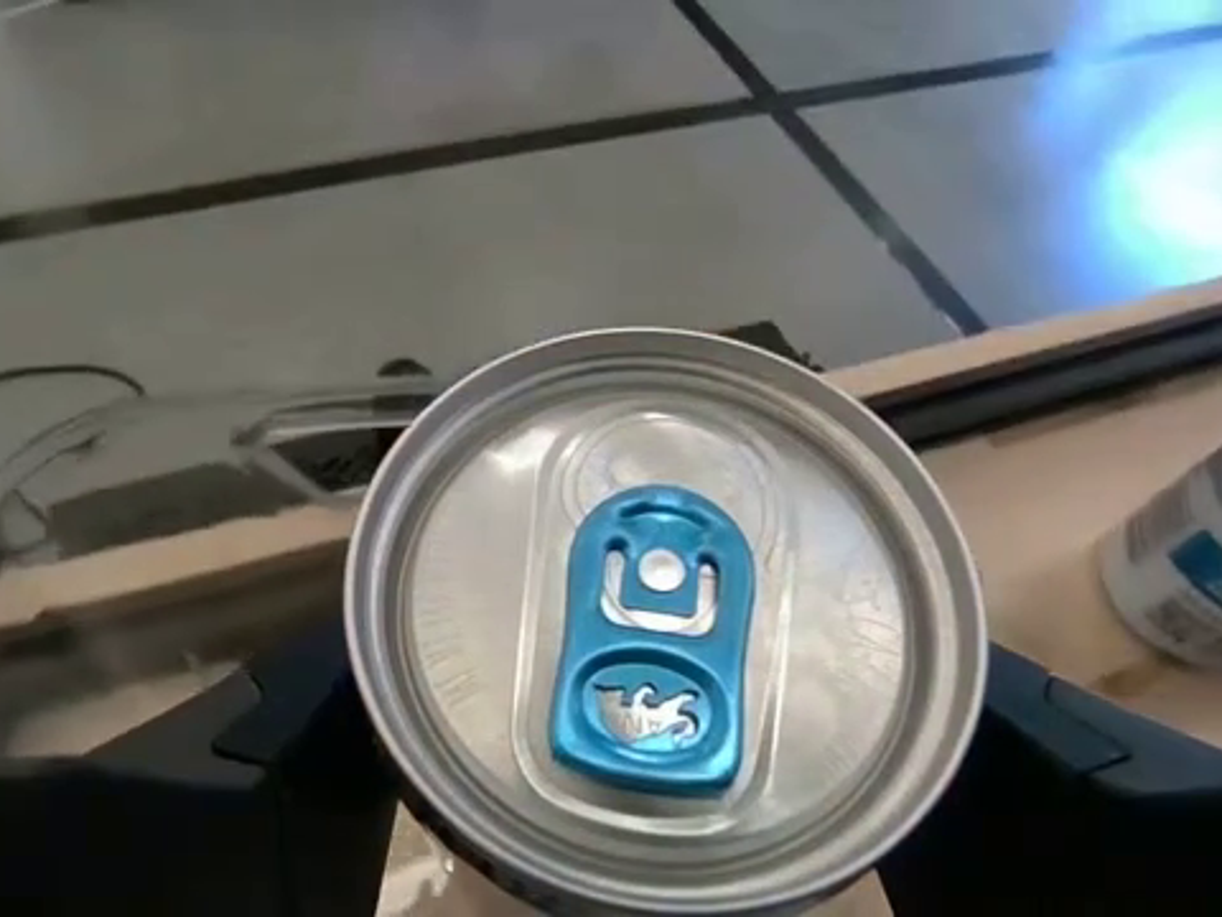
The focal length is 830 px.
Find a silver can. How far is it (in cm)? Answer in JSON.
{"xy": [668, 632], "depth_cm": 7.3}
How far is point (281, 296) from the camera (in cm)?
145.0
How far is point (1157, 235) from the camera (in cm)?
182.1
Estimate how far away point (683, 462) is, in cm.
8.4
